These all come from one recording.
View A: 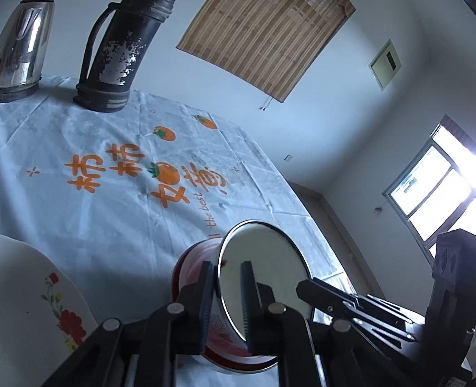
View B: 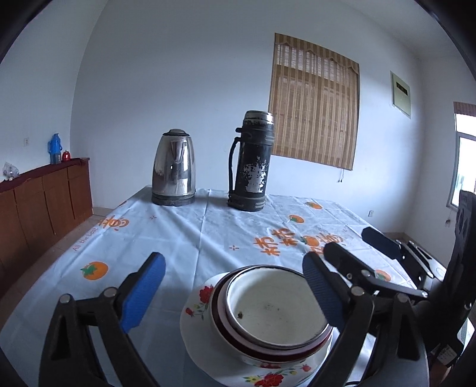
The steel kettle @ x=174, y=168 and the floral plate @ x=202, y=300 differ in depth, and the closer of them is the floral plate.
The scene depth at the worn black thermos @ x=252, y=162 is 56 cm.
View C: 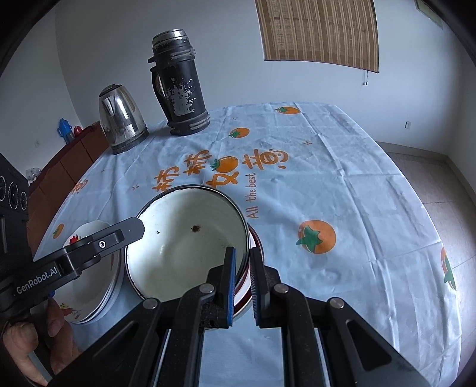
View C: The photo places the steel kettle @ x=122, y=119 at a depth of 48 cm.
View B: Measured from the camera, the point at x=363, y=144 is 179 cm away.
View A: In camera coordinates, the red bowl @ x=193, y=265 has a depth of 14 cm.
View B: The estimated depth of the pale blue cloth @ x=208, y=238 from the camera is 42 cm.
